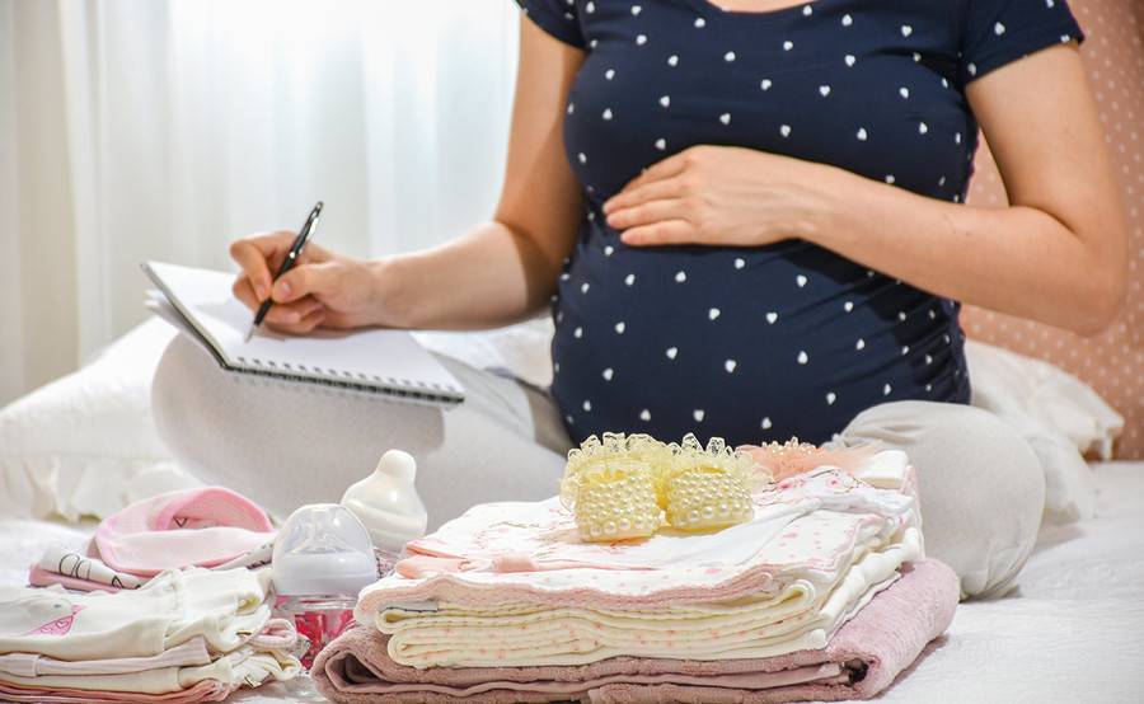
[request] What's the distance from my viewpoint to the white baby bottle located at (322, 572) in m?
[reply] Approx. 0.98 m
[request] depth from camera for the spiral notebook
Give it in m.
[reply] Approx. 1.29 m
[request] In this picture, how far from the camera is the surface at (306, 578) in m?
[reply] Approx. 0.98 m
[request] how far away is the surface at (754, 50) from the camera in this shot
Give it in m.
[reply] Approx. 1.28 m
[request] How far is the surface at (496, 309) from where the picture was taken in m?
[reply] Approx. 1.45 m
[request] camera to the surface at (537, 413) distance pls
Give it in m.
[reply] Approx. 1.40 m
